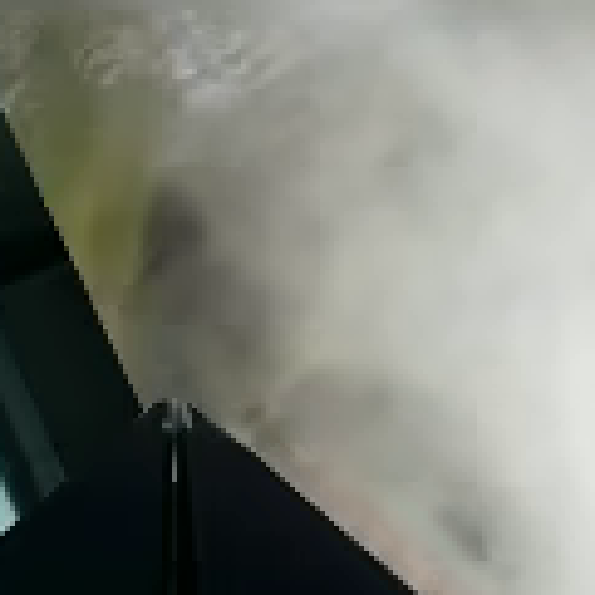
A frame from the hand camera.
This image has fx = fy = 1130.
Depth reading at the spot at 479,179?
0.478 meters
At what distance from the camera does the spot at 543,208 appear?
0.471 meters
Depth reading at the spot at 528,7?
0.496 meters
Straight-line distance, the spot at 548,199 to the spot at 543,208?
0.005 meters
From where this photo was taken, how far away is the spot at 582,22?
0.491 meters
distance from camera to the spot at 543,292?
0.462 meters
The spot at 582,22 and the spot at 410,164: distance?
0.093 meters
